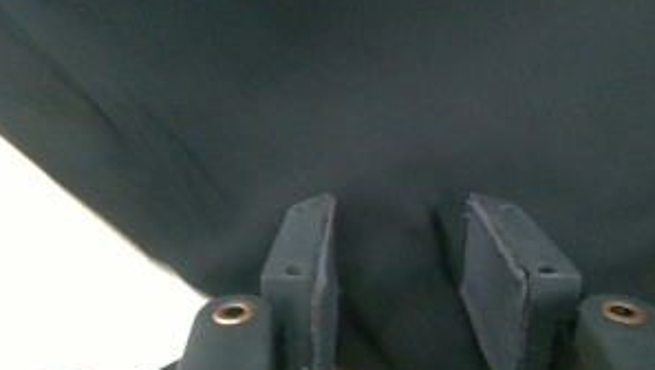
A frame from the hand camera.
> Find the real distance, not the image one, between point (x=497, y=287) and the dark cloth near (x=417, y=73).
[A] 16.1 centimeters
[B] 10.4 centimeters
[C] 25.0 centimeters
[B] 10.4 centimeters
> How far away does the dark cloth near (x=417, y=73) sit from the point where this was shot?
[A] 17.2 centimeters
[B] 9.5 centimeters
[A] 17.2 centimeters
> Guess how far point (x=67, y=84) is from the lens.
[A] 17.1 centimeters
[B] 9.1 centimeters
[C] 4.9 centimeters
[A] 17.1 centimeters
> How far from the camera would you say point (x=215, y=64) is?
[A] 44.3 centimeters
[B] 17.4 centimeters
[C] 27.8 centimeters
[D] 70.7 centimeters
[B] 17.4 centimeters
